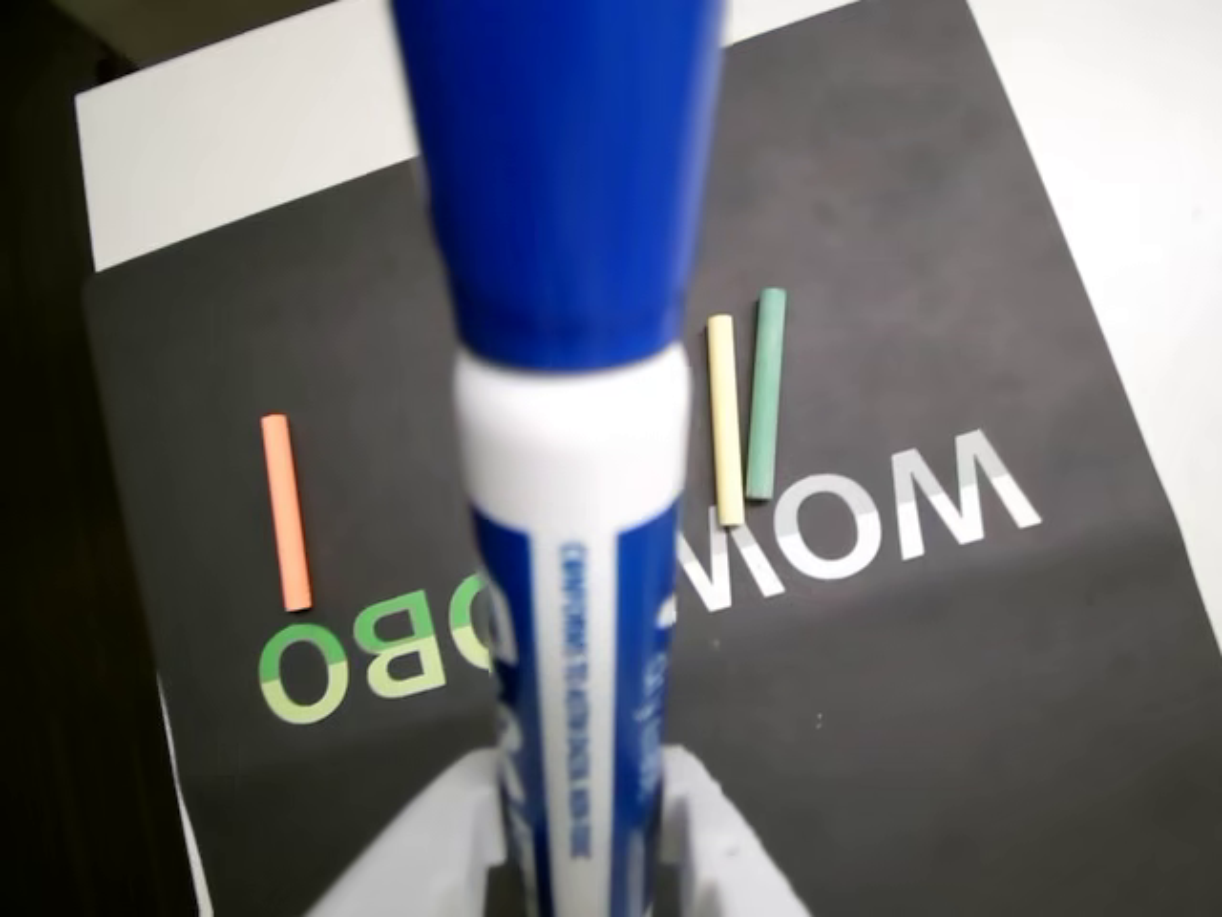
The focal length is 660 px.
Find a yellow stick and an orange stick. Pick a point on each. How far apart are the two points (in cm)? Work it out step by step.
Yellow stick: at (722, 390), depth: about 25.3 cm
Orange stick: at (281, 478), depth: about 27.3 cm
Difference in the image plane: about 18.0 cm
Depth difference = 27.3 - 25.3 = 2.0 cm
Straight-line distance = sqrt(difference in the image plane^2 + depth difference^2) = sqrt(18.0^2 + 2.0^2) = 18.1 cm
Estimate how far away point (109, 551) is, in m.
0.937
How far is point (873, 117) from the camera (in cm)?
26.3
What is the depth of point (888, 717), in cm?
24.5
